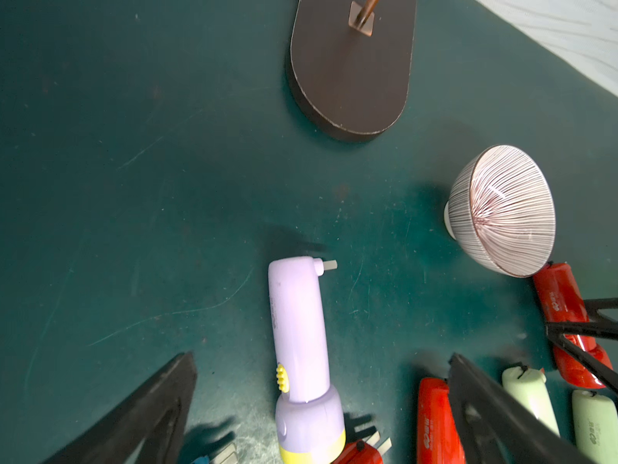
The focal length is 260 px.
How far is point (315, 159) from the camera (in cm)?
23.0
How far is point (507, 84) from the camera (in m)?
0.345
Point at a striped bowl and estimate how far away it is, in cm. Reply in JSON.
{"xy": [500, 210], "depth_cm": 27.4}
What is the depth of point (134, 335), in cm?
16.8
